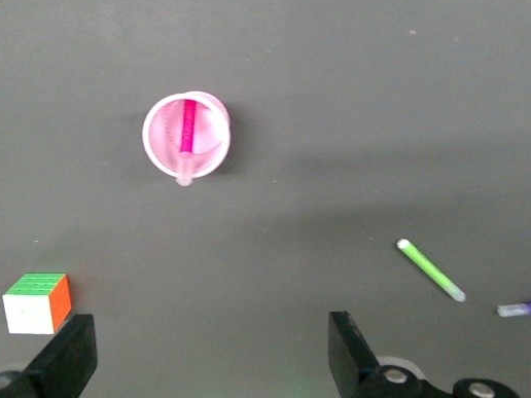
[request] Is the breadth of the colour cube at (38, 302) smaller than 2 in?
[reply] No
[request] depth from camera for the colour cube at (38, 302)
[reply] 52.3 cm.
